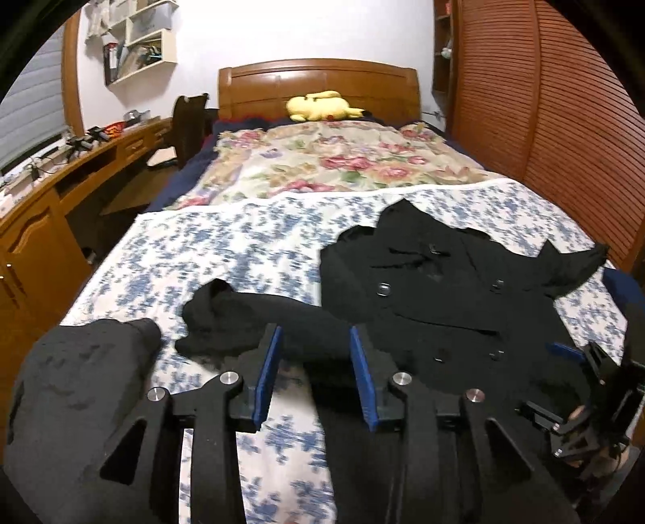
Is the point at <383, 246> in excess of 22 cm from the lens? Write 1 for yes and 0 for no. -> 1
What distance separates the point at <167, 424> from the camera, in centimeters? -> Approx. 5.6 cm
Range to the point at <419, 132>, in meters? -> Approx. 1.336 m
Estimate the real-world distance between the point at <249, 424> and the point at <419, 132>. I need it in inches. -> Approx. 67.8 in
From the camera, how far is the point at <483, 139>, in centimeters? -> Approx. 103.7 cm
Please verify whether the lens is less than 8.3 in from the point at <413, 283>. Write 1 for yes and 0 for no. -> 0
